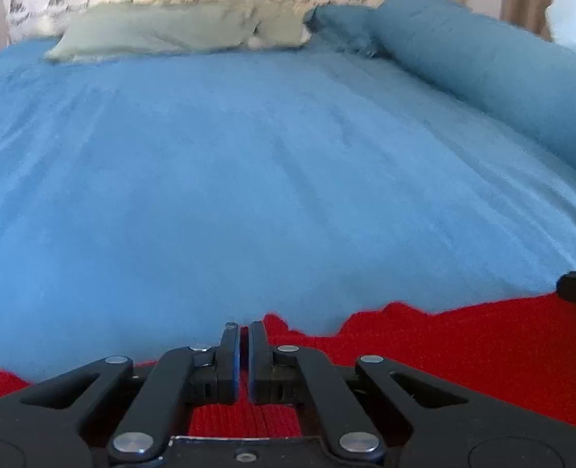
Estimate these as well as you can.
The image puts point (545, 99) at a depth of 18.9 inches.
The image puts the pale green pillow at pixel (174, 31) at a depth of 32.0 inches.
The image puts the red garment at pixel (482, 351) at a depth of 7.7 inches.
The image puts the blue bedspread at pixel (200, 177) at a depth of 13.1 inches.
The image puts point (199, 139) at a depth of 15.7 inches.
